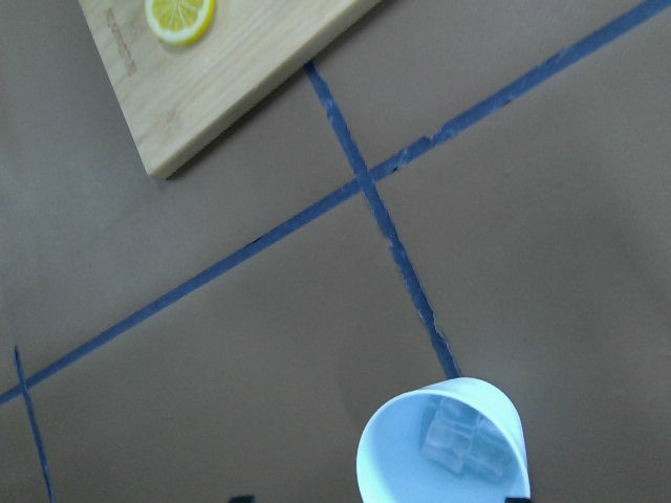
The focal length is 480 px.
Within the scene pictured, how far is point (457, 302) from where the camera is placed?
295 mm

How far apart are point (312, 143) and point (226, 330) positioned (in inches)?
6.10

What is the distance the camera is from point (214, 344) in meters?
0.374

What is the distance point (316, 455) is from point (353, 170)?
197mm

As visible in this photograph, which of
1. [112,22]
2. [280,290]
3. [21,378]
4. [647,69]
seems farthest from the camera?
[21,378]

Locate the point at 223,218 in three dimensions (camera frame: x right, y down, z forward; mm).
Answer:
(-87, -24, 373)

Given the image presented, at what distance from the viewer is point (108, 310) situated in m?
0.425

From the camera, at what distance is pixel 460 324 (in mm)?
294

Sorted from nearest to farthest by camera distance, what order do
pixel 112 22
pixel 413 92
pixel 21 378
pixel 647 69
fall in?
1. pixel 647 69
2. pixel 413 92
3. pixel 112 22
4. pixel 21 378

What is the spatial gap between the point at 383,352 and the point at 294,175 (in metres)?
0.138

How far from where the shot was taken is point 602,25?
10.43 inches

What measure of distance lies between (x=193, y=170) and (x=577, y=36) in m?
0.281

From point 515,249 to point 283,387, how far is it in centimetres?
18.4

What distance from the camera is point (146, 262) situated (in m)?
0.408

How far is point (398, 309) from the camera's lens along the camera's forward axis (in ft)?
1.019

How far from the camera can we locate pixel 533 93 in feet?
0.918

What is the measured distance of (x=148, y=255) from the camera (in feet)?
1.335

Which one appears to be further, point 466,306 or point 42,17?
point 42,17

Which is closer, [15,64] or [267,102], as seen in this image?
[267,102]

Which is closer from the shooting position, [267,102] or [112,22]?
[267,102]

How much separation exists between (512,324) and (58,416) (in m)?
0.414

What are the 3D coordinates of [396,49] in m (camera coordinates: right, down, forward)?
(0.039, -0.131, 0.316)

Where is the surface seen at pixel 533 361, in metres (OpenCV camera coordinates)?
(0.112, 0.063, 0.276)
